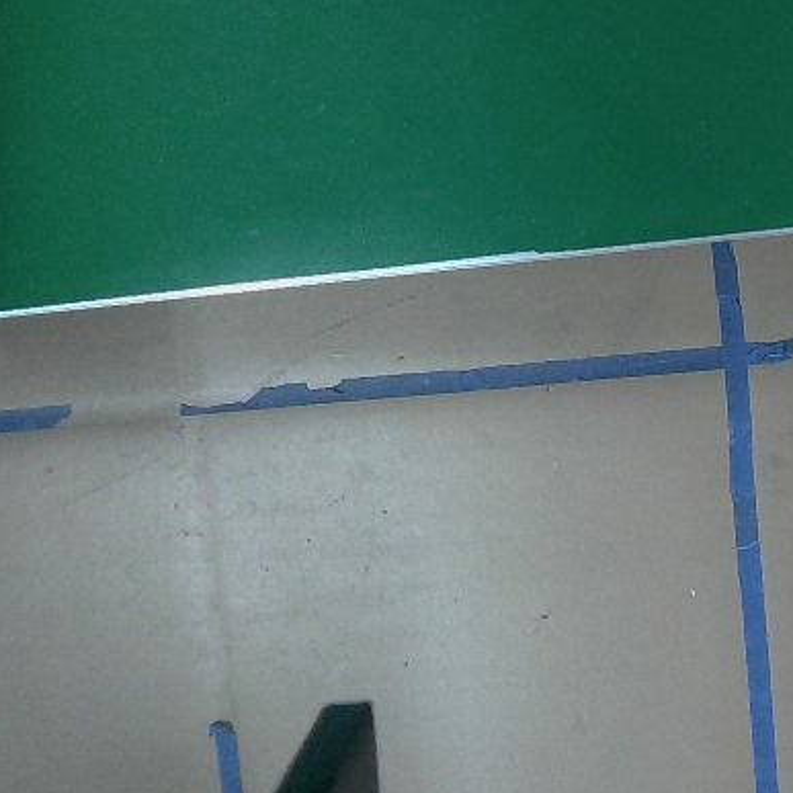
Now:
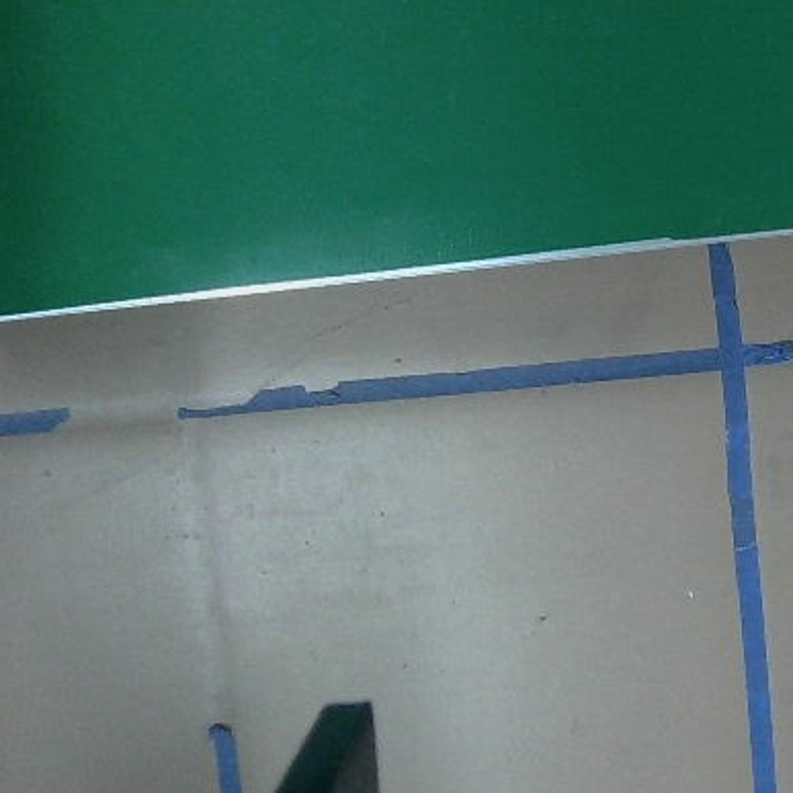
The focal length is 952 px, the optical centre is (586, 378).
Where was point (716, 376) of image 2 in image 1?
[719, 374]
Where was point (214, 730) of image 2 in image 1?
[214, 728]
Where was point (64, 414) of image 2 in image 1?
[66, 411]
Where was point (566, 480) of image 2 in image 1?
[568, 478]
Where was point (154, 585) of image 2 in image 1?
[156, 582]
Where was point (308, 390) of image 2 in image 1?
[310, 387]
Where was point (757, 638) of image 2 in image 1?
[758, 637]
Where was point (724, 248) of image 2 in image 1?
[728, 247]
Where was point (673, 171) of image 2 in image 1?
[677, 169]
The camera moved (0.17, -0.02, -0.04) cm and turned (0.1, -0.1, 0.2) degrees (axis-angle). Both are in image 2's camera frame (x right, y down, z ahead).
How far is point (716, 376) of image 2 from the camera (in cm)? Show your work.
Match in image 1: (719, 374)
Lens distortion: small
With the camera's turn undone = (719, 374) rotated by (-0.1, 0.1, -0.2) degrees = (721, 375)
Parallax in x = 721 - 716 = 5 px, too small to triangulate
Depth ≈ 41.3 cm
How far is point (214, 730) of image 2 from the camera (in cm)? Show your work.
Match in image 1: (214, 728)
Lens distortion: small
With the camera's turn undone = (214, 728) rotated by (-0.1, 0.1, -0.2) degrees = (217, 731)
Parallax in x = 217 - 214 = 3 px, too small to triangulate
Depth ≈ 43.8 cm
